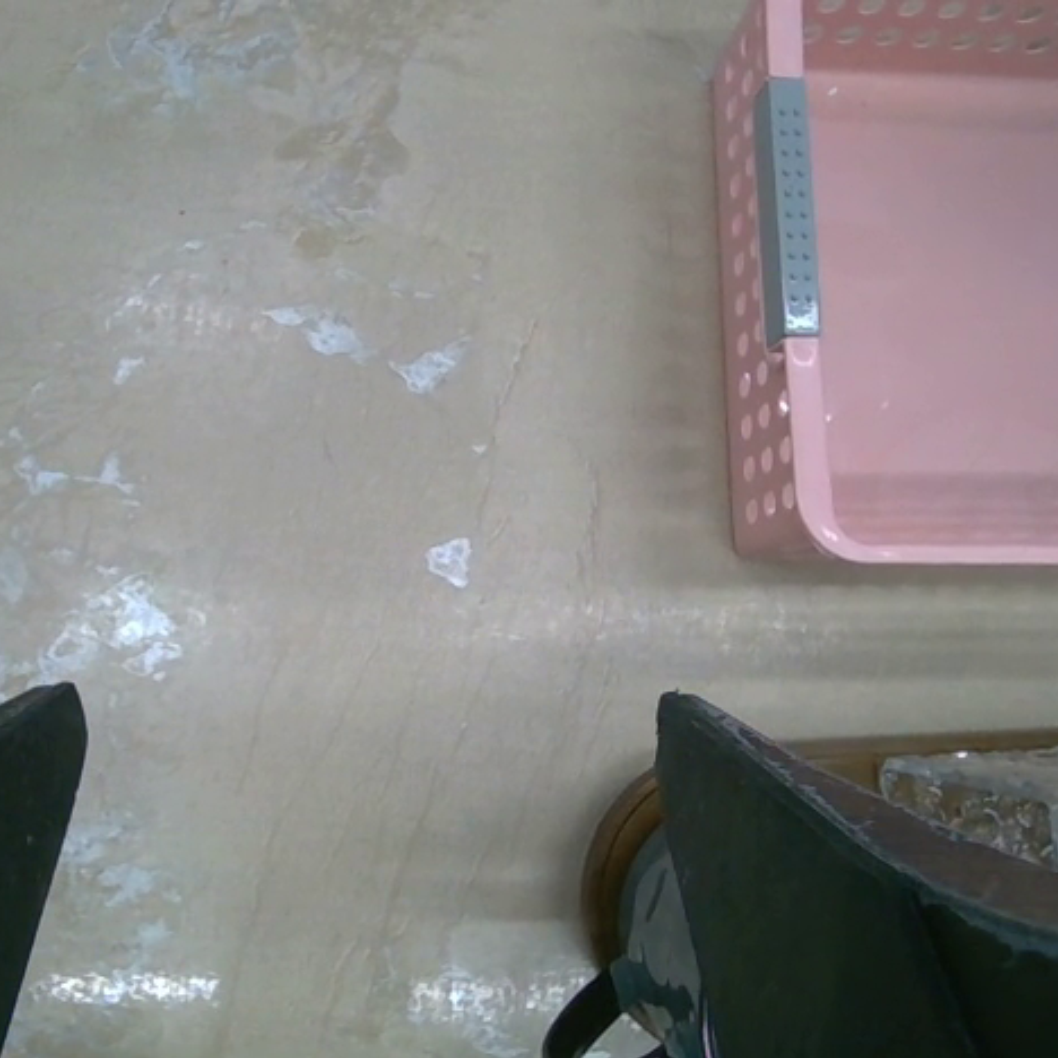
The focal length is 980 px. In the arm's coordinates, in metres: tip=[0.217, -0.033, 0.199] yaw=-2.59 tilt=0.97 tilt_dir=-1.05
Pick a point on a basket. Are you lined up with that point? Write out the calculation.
Basket: at (964, 152)
Spot straight below the gripper: (360, 691)
Offset right in the picture ≈ 0.232 m
Offset up in the picture ≈ 0.211 m
Picture right, in the arm's axes = (cos(yaw), sin(yaw)) = (cos(-2.59), sin(-2.59)) = (-0.852, -0.524)
Picture up, in the arm's axes = (-sin(yaw), cos(yaw)) = (0.524, -0.852)
Move = offset right × picture right + offset up × picture up = 0.232 × (-0.852, -0.524) + 0.211 × (0.524, -0.852) = (-0.087, -0.301) m
New position = tip + move = (0.217, -0.033) + (-0.087, -0.301) = (0.130, -0.334) m
Length of the move = √((-0.087)² + (-0.301)²) = 0.313 m
Lined up (within 0.02 m)? 0.313 ≥ 0.02, so no
